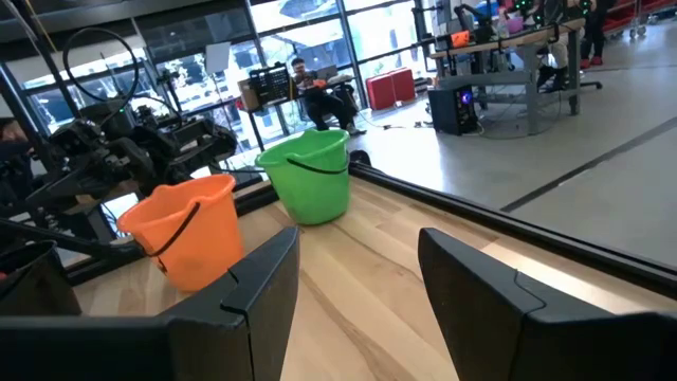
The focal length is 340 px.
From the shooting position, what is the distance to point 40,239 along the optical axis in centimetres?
59.5

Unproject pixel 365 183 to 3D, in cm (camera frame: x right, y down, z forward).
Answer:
(6.0, -1.2, 72.5)

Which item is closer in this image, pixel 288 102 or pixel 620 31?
pixel 288 102

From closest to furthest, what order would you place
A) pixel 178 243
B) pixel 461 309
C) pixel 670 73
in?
pixel 461 309, pixel 178 243, pixel 670 73

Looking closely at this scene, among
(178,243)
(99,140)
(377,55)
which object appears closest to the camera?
(178,243)

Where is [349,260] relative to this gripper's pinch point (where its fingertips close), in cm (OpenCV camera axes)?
(0.7, 7.9, 36.5)

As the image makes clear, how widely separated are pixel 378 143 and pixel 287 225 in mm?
3786

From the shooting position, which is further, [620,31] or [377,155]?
[620,31]

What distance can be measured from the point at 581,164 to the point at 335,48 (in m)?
3.67

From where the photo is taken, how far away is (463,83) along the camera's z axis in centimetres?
361.5

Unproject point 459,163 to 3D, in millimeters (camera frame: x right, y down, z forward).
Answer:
(1080, -228, 3021)

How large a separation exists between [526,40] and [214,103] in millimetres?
3689

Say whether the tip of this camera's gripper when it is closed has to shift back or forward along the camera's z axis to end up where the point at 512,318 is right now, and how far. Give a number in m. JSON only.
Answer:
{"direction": "back", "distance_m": 0.048}

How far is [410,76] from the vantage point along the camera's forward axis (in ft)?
17.23

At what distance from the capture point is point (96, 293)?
1.922 feet

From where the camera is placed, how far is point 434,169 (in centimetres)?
304.8

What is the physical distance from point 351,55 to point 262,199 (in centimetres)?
476.8

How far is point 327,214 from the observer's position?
586mm

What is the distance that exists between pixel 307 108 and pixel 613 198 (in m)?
3.52

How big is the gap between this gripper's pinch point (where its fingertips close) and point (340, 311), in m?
0.30

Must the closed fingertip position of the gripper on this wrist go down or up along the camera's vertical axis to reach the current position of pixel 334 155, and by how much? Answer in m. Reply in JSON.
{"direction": "up", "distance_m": 0.073}

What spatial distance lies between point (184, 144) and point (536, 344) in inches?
30.18

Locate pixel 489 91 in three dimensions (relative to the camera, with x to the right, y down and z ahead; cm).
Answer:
(177.1, -113.7, 397.6)

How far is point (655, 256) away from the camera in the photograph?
4.750 ft

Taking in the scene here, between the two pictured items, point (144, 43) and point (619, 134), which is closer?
point (619, 134)

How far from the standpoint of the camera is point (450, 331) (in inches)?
3.40

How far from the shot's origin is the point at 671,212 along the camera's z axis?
168.8 centimetres
